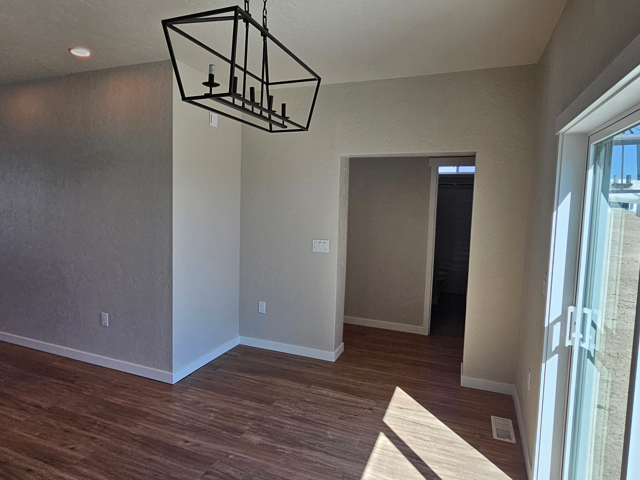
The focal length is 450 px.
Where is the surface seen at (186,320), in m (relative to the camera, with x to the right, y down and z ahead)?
(-1.14, 0.68, 3.75)

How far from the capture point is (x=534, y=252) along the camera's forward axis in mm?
3041

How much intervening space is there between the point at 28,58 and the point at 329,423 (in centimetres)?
351

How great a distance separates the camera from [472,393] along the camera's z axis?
3.72 meters

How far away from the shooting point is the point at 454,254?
7.39m

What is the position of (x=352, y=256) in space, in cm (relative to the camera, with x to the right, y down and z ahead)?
(38, 21, 557)

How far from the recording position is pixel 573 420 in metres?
2.36

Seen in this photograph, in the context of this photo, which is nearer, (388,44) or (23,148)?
(388,44)

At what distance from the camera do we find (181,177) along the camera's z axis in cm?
355

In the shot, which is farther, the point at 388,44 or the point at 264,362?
the point at 264,362

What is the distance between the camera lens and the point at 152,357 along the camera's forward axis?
3.66 meters

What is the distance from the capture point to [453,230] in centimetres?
730

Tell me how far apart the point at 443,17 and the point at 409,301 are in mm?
3379

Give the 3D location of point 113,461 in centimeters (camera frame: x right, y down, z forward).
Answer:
(-119, 128, 250)

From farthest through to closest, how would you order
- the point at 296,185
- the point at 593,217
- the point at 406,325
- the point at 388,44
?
the point at 406,325, the point at 296,185, the point at 388,44, the point at 593,217

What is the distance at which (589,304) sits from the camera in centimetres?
224

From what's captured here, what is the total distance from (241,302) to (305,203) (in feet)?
4.07

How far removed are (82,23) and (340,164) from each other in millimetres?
2257

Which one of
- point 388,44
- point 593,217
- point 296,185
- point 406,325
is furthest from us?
point 406,325

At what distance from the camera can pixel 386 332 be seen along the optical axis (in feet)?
17.4

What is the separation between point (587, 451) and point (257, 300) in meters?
2.97

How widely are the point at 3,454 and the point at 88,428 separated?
0.48m

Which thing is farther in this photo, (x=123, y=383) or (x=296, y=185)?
(x=296, y=185)
